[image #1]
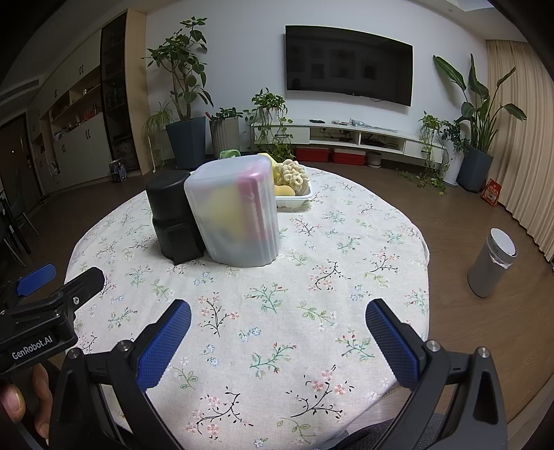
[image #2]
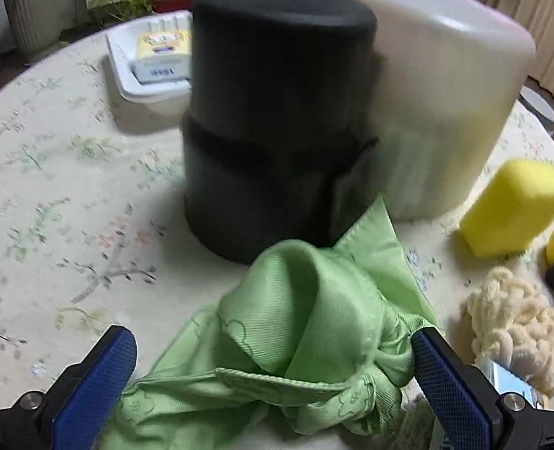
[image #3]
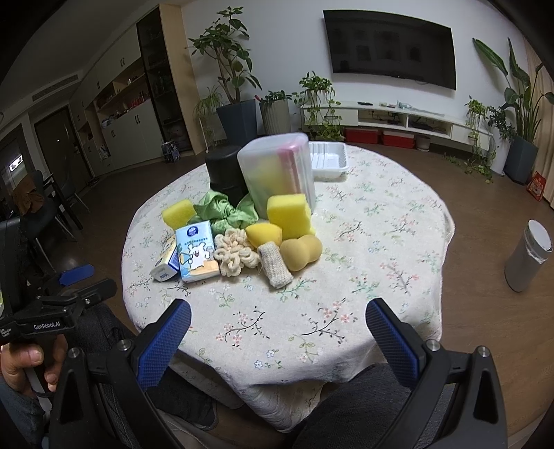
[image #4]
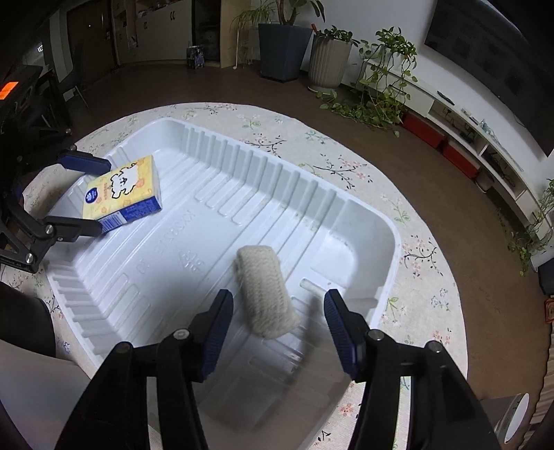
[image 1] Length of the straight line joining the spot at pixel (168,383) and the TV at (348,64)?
Approx. 2.44 m
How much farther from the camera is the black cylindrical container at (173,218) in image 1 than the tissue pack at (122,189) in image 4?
0.12 m
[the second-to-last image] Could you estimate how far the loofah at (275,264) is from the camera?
Approx. 0.25 m
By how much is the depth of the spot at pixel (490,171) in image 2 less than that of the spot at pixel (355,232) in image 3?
0.07 m
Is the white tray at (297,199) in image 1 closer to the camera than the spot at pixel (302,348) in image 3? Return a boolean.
False
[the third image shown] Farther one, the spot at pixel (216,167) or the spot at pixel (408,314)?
The spot at pixel (216,167)
